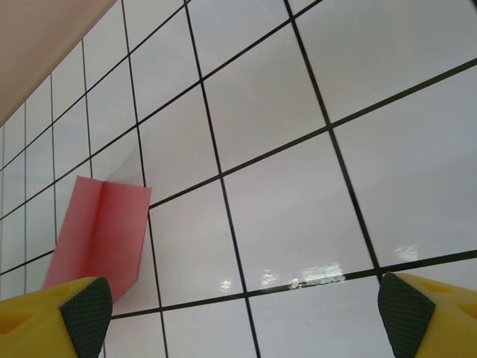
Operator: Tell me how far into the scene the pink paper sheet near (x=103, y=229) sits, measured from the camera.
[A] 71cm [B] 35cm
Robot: [B]
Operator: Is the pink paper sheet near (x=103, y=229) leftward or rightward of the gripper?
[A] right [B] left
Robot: [B]
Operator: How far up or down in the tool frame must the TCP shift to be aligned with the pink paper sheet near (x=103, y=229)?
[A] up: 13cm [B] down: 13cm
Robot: [B]
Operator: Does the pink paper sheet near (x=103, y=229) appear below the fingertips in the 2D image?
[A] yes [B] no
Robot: [B]
